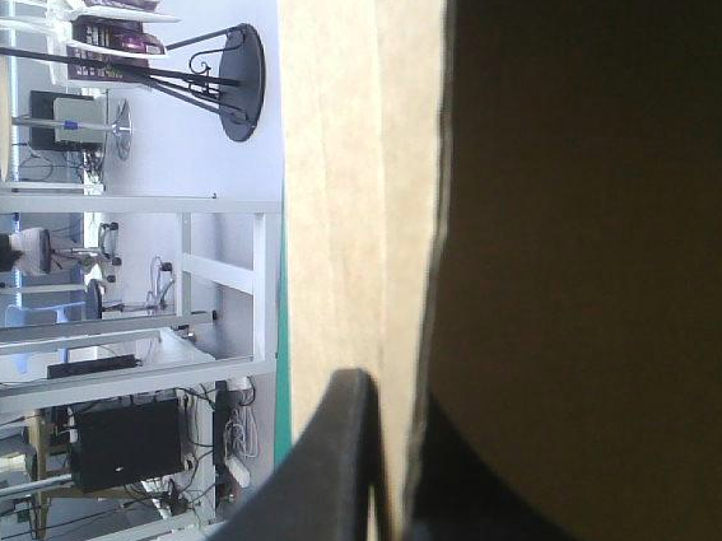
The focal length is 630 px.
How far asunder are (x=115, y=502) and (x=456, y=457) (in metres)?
3.450

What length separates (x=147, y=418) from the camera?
9.223 ft

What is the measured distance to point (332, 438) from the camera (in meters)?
0.091

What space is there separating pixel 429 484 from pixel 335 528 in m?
0.014

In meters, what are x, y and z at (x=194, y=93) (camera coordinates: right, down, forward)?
(-0.707, -0.754, 2.675)

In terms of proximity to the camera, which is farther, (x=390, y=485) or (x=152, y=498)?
(x=152, y=498)

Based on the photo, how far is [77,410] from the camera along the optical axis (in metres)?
2.636

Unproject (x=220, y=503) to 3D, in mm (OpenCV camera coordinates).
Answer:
(-655, 1093, 3029)

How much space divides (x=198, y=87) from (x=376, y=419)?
2846 millimetres

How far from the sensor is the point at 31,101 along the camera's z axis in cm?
398.8

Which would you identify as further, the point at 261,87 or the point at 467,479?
the point at 261,87

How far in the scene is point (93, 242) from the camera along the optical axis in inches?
172.43

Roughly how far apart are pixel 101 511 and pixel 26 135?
2395 millimetres

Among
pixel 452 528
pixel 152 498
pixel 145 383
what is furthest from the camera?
pixel 152 498

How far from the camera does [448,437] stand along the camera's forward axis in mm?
90

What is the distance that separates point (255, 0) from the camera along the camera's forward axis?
8.017 feet

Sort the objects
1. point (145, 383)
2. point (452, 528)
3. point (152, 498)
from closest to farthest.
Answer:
point (452, 528) < point (145, 383) < point (152, 498)

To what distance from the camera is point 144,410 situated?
2801 millimetres

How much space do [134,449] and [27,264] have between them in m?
1.606

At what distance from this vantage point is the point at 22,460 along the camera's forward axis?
2.971m

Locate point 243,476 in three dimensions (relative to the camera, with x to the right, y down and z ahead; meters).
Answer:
(-0.515, 0.908, 2.832)

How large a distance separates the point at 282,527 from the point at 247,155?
264.2cm
